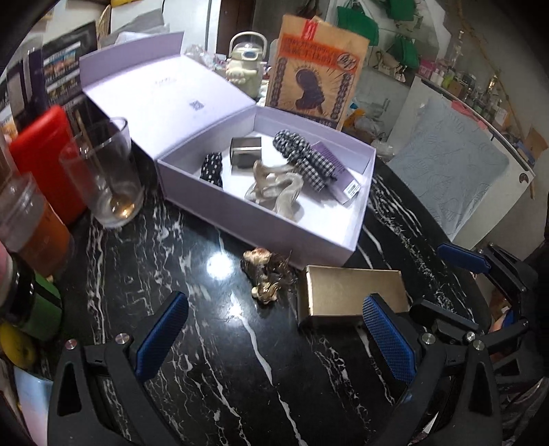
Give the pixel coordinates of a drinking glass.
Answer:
(106, 175)

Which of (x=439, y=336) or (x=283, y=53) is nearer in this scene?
(x=439, y=336)

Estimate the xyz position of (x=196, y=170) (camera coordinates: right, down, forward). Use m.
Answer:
(-0.107, -0.085, 0.270)

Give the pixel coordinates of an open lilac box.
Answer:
(326, 236)

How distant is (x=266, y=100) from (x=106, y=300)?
1.247ft

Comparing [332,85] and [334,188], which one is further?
[332,85]

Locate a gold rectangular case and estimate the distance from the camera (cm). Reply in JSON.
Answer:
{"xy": [350, 298], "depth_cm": 15.5}

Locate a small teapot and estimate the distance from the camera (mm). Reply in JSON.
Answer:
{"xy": [247, 65], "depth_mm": 391}

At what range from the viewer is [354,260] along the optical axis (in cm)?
22.6

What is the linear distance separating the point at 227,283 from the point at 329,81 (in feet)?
1.158

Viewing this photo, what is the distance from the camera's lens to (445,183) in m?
0.596

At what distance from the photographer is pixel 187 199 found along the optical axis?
21.8 cm

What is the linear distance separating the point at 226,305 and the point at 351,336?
0.397 feet

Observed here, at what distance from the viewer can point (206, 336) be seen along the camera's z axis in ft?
0.516

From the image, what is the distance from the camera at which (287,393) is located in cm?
13.6

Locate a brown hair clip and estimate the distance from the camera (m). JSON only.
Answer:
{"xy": [264, 274], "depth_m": 0.167}

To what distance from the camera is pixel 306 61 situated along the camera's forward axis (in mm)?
264

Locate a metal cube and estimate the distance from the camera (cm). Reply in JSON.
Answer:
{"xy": [245, 154], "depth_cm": 26.6}

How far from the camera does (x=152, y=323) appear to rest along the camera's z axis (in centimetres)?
7.5

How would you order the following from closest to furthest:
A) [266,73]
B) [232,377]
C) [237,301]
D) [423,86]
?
1. [232,377]
2. [237,301]
3. [266,73]
4. [423,86]

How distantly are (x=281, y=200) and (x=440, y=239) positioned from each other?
0.284 meters

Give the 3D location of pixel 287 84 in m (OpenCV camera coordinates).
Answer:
(0.024, -0.256, 0.300)

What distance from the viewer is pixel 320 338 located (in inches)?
6.67
